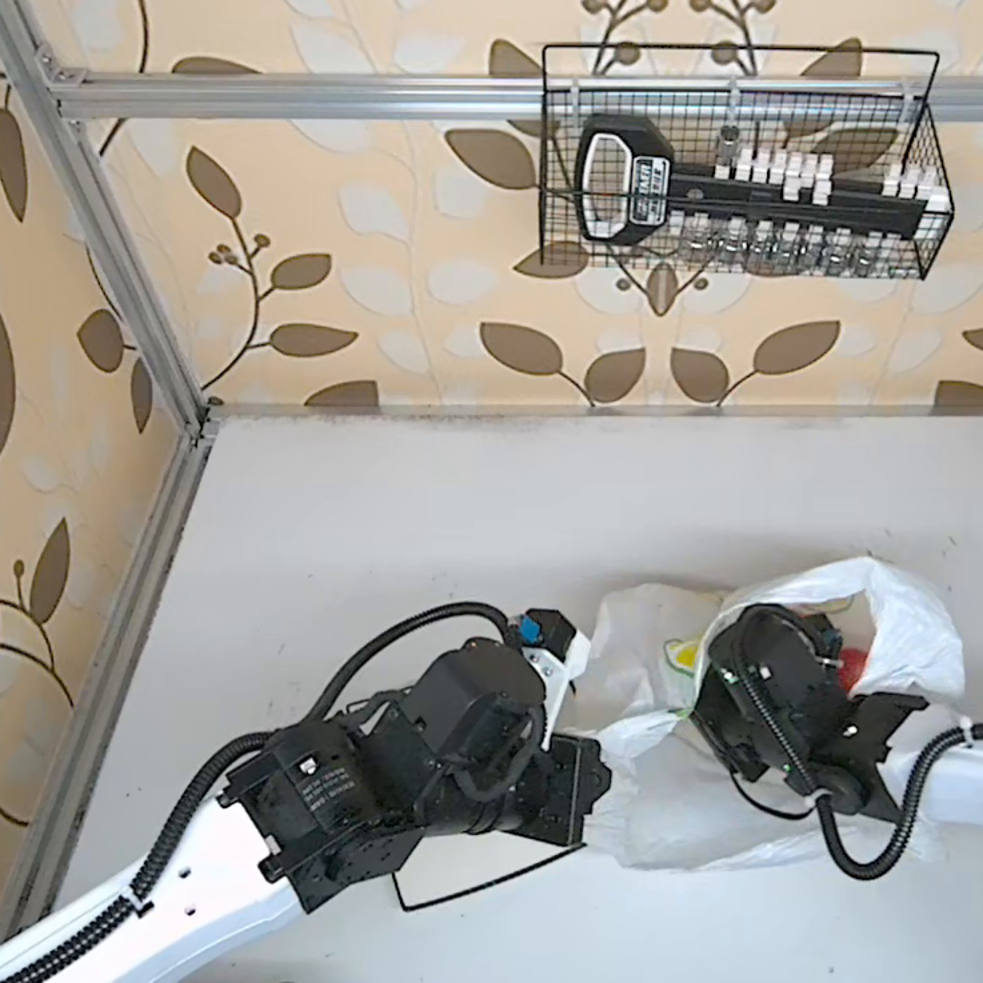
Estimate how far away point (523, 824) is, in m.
0.619
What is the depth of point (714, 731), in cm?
80.4
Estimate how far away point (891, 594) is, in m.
0.733
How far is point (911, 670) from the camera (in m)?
0.729
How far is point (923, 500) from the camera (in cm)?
118.4
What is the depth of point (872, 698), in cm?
69.7
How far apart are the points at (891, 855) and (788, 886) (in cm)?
18.2
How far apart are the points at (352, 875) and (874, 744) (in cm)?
33.9
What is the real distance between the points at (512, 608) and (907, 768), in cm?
27.6
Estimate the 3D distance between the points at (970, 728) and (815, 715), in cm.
12.8
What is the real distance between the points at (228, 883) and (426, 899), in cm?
40.5
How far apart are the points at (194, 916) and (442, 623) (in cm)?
27.9
